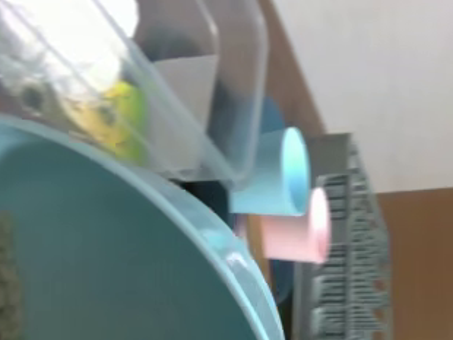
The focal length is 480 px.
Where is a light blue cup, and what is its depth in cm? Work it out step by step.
Position in the image: (273, 194)
Opposite edges: (270, 132), (270, 213)
Size in pixels = 213 - 132 = 81 px
True size: about 6.8 cm
Distance = focal length * true size / size in pixels = 480 * 6.8 / 81 = 40.3 cm
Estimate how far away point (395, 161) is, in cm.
106.3
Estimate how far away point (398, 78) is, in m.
0.798
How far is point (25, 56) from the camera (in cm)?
19.2
